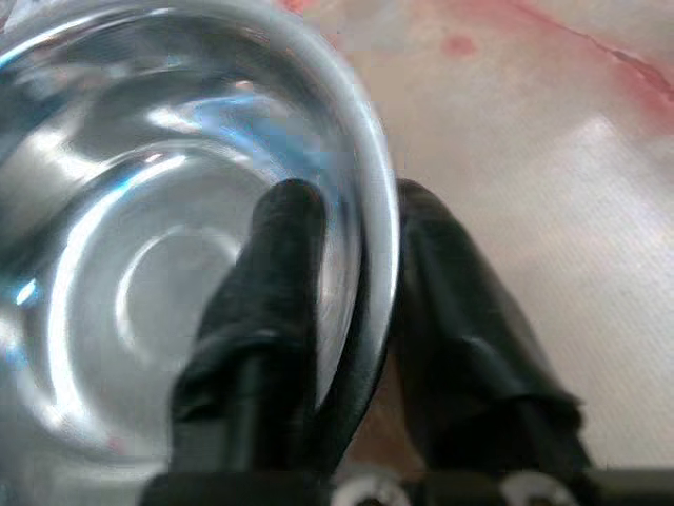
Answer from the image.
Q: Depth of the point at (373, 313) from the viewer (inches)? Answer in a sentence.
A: Relative to the camera, the point at (373, 313) sits at a depth of 2.6 inches.
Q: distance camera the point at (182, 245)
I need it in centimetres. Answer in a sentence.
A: The point at (182, 245) appears at a camera distance of 12.6 centimetres.
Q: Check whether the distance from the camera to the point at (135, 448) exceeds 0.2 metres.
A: No.
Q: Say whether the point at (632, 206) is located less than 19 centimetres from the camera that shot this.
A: Yes.
